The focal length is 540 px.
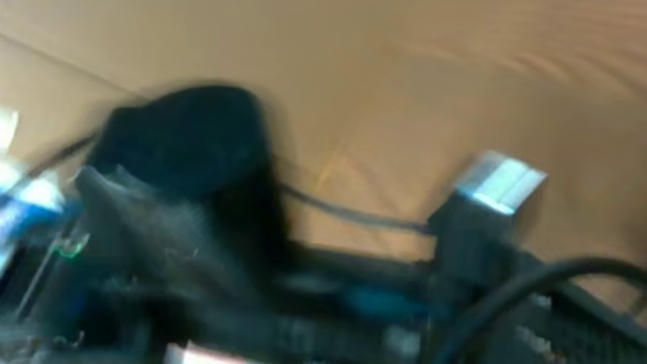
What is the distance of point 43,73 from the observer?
858 mm

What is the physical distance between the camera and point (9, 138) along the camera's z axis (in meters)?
0.880

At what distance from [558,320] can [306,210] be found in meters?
0.796

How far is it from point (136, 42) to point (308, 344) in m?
0.758

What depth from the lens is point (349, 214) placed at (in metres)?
0.782

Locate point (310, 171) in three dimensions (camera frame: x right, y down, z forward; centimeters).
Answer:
(-2.0, -1.8, 96.5)

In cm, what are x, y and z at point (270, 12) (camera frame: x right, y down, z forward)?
(-7.9, -26.4, 87.1)

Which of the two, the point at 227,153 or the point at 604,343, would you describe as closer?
the point at 227,153

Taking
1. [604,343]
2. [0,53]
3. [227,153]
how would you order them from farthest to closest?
1. [0,53]
2. [604,343]
3. [227,153]

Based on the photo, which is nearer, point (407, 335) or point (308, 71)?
point (407, 335)

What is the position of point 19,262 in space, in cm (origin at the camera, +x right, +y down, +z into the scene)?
(-13.5, 3.6, 24.9)

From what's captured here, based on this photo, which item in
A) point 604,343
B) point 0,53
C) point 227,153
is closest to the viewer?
point 227,153

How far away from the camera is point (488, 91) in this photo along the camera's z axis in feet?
1.819

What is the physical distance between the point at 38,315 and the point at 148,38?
2.316 feet

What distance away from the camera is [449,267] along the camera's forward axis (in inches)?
7.55

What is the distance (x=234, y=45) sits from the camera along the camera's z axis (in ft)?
2.884

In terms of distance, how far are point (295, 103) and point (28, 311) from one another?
0.724 meters

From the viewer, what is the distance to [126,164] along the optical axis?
6.85 inches

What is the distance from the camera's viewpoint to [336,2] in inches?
34.74

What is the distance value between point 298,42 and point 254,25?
74 mm

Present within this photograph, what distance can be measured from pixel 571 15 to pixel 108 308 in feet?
1.459

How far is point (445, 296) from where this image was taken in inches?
7.22
